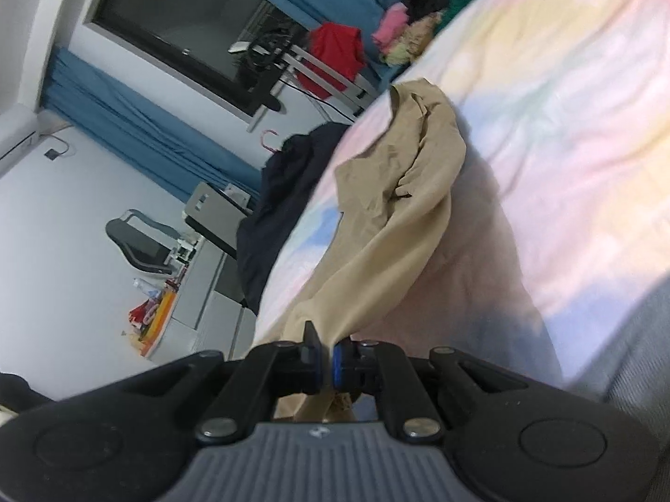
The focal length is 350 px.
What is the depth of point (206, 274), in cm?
162.7
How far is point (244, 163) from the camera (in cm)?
217.2
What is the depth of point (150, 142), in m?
2.021
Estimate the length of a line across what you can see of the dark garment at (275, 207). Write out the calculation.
Real size ~ 47.8 cm
Edges: (240, 280), (314, 129)
Size in the image = sqrt((314 - 240)**2 + (280 - 129)**2) = 168 px
